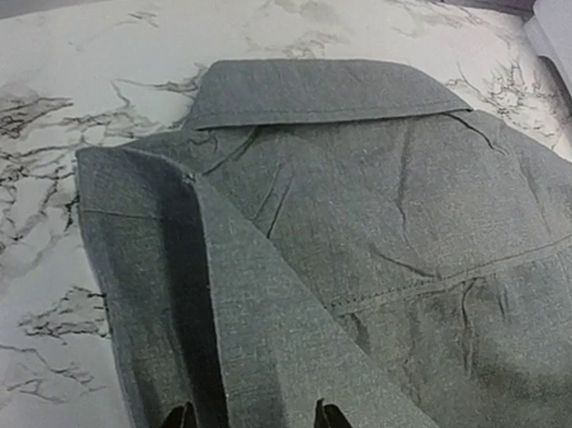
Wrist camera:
Looking at pixel <20, 213> and pixel <332, 158>, the camera sits closer to pixel <20, 213>.
The image puts pixel <388, 286> at a depth of 17.6 cm.
The range from the camera to pixel <334, 396> is 13.8 cm.
The distance between the lens and pixel <525, 23> is 36.4 cm.
The real-world distance between pixel <334, 396> and pixel <384, 194> is approximately 9.6 cm.
